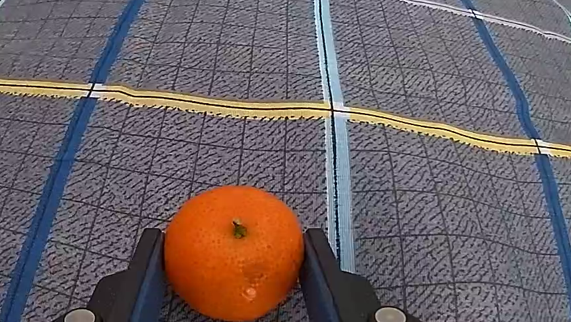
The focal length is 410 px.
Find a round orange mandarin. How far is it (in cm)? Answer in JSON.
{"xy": [234, 253], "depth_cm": 9.7}
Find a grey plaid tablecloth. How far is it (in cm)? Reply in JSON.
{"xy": [432, 85], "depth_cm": 17.6}
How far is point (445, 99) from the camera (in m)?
0.17
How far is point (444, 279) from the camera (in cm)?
11.8
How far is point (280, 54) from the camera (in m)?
0.19
